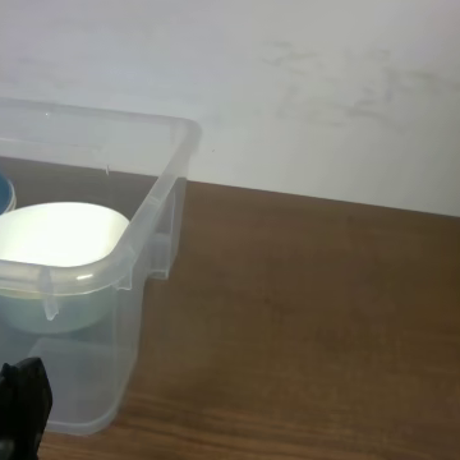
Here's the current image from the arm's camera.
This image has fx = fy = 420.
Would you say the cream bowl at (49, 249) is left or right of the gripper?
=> For the cream bowl at (49, 249), it's left.
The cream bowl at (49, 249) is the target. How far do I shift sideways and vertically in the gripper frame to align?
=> You'd move 6.6 inches left and 3.5 inches down.
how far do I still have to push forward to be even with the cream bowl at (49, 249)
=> Approximately 9.2 inches.
